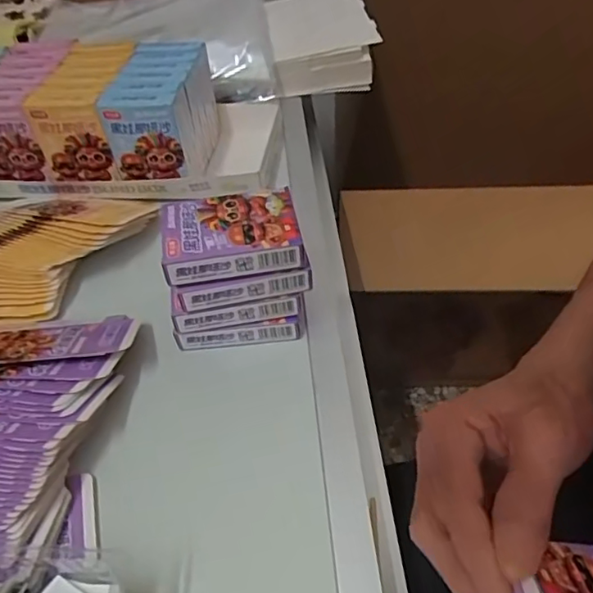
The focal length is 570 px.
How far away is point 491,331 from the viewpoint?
1022mm

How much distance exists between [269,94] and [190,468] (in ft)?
1.51

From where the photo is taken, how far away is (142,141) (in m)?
0.51

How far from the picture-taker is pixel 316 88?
2.324 ft

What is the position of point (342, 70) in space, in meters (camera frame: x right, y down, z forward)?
(0.055, -0.265, 0.699)

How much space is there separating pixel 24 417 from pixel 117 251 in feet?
0.56

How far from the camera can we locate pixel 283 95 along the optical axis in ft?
2.28

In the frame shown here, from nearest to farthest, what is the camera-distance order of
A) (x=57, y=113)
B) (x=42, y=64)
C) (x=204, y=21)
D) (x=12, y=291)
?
(x=12, y=291)
(x=57, y=113)
(x=42, y=64)
(x=204, y=21)

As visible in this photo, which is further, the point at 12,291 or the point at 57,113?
the point at 57,113

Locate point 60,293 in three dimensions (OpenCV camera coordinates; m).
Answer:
(-0.188, -0.001, 0.455)

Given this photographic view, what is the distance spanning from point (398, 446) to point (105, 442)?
2.742 ft

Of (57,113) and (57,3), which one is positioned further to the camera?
(57,3)

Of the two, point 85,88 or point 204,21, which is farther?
point 204,21

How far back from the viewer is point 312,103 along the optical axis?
71.9cm

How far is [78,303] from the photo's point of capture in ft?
1.49

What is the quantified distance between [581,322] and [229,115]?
457 mm

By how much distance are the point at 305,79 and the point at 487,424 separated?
1.782 feet

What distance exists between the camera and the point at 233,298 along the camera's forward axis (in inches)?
15.18

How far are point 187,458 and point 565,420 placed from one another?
0.24 m

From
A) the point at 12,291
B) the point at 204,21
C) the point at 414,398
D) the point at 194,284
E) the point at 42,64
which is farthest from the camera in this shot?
the point at 414,398

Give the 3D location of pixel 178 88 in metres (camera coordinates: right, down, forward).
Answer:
(-0.103, -0.181, 0.518)

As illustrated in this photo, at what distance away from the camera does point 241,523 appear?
0.37 meters

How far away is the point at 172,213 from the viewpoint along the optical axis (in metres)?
0.39
